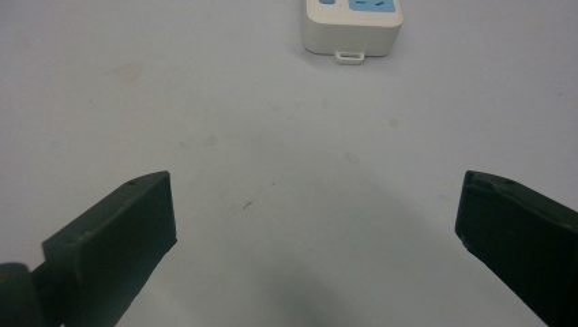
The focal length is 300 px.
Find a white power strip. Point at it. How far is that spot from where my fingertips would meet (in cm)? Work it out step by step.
Where the fingertips would meet: at (311, 180), depth ≈ 11.2 cm
White power strip: at (352, 27), depth ≈ 20.9 cm
Forward = object depth − fingertip depth = 20.9 − 11.2 = 9.7 cm
Right of the fingertips ≈ 3.6 cm
Down from the fingertips ≈ -10.3 cm
Total distance = √(forward² + right² + down²) = √(9.7² + 3.6² + (-10.3)²) = 14.6 cm
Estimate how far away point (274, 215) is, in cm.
16.5
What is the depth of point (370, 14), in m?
0.213
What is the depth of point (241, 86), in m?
0.212
